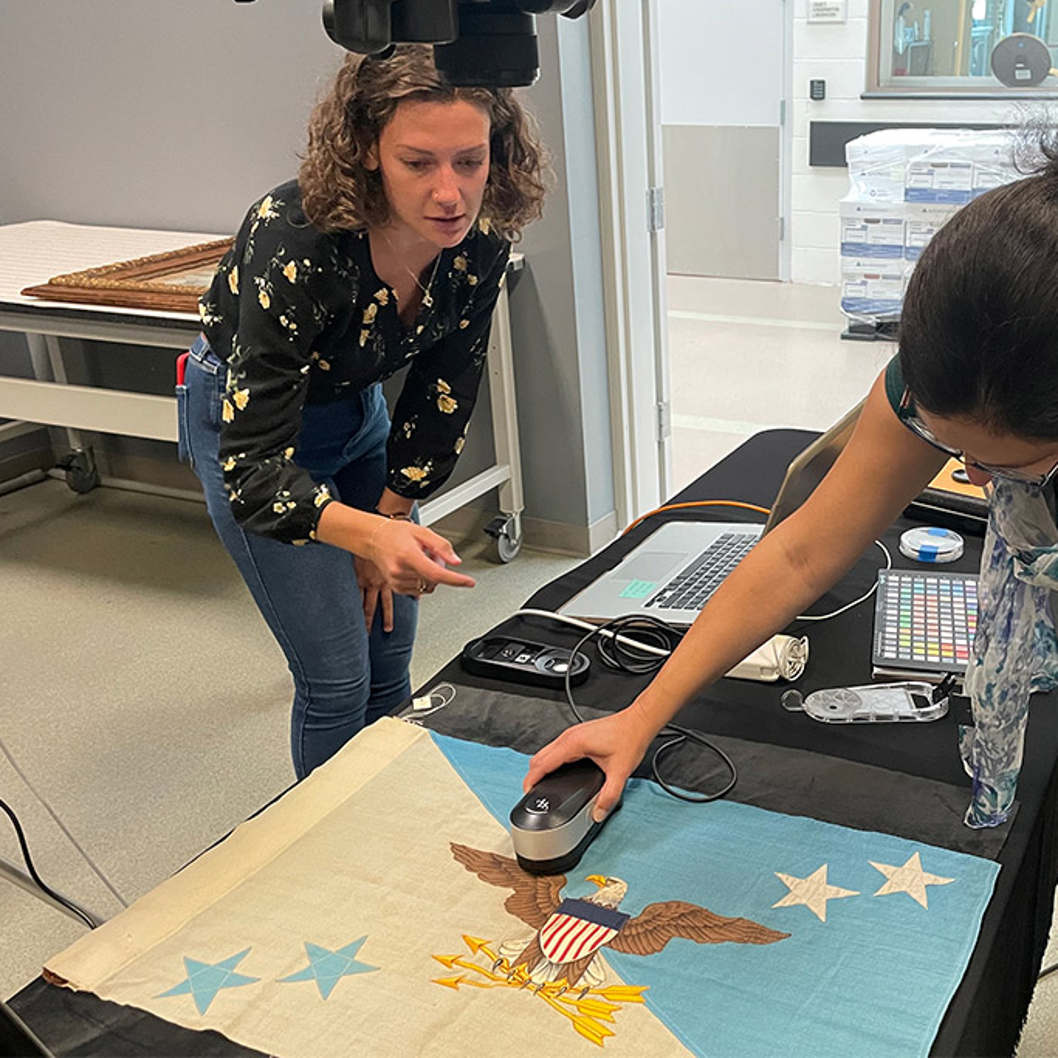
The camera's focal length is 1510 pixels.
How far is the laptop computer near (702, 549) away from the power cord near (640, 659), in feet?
0.9 feet
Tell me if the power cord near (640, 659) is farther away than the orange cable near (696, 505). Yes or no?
no
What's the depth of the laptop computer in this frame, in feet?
6.5 feet
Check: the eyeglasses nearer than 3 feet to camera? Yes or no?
no
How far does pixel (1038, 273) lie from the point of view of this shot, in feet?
4.0 feet
